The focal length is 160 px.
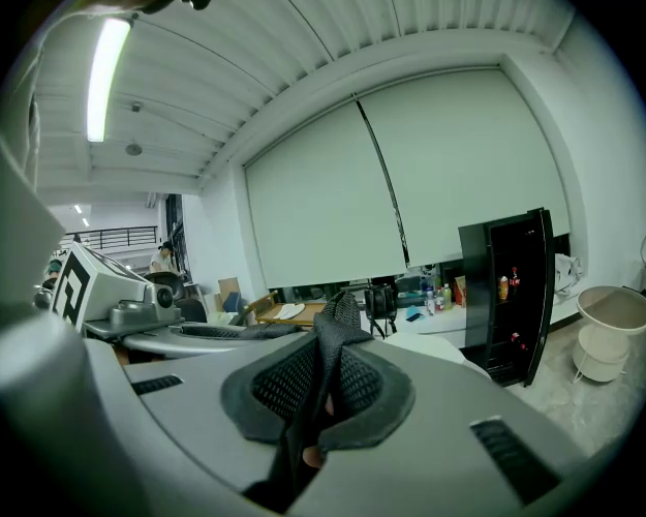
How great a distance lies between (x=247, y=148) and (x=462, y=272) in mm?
2815

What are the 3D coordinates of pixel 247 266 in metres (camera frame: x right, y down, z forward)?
(-0.935, 0.100, 1.829)

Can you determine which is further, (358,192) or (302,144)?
(302,144)

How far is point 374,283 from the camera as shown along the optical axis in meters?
1.514

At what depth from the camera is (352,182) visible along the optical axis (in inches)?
50.99

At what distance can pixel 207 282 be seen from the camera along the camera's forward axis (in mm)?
2520

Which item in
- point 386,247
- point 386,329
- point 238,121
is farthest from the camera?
point 238,121

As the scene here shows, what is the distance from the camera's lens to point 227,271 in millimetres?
2080

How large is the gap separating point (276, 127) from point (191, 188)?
193.6 centimetres

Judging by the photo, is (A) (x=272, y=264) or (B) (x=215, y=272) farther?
(B) (x=215, y=272)

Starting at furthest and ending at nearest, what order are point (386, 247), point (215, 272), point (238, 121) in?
point (215, 272)
point (238, 121)
point (386, 247)

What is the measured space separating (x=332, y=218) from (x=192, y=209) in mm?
3033

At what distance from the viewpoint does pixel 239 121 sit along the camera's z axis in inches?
55.58

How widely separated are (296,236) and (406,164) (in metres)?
1.253

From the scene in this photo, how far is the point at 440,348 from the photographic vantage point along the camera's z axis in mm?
635

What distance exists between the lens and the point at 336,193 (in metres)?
1.381

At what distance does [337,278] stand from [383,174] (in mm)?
1033

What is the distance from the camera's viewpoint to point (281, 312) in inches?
46.17

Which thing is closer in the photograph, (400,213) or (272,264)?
(400,213)

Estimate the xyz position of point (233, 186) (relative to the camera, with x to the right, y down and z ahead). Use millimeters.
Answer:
(-1196, -947, 1793)

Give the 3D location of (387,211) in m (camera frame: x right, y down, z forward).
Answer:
(0.530, -0.387, 1.206)

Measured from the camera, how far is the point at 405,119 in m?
0.981

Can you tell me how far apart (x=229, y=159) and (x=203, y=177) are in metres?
0.807
